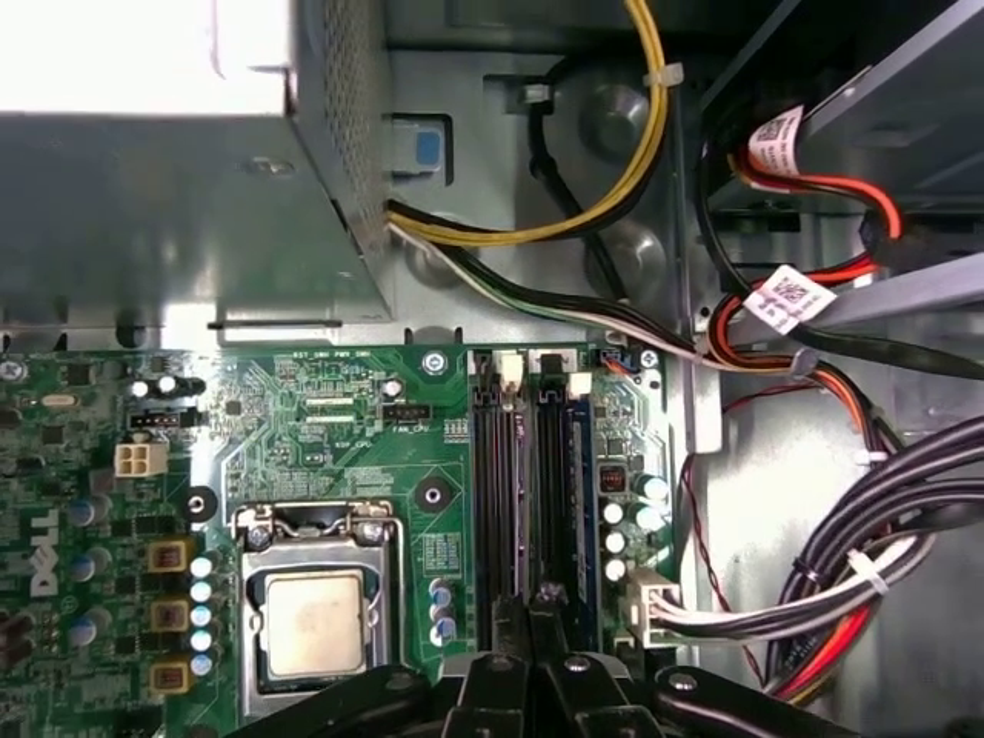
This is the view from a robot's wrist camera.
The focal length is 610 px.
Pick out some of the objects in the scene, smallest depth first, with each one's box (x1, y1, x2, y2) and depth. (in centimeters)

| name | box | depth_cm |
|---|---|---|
| white cable tie | [643, 63, 686, 88] | 14.4 |
| black cable bundle | [767, 417, 984, 673] | 15.4 |
| white cable tie | [847, 549, 889, 597] | 15.4 |
| white cable tie | [855, 449, 889, 466] | 17.1 |
| white power connector | [114, 443, 169, 478] | 18.1 |
| green computer motherboard | [0, 346, 675, 738] | 18.9 |
| black cable bundle | [437, 246, 693, 351] | 19.4 |
| thin dark red wire | [680, 383, 818, 686] | 19.9 |

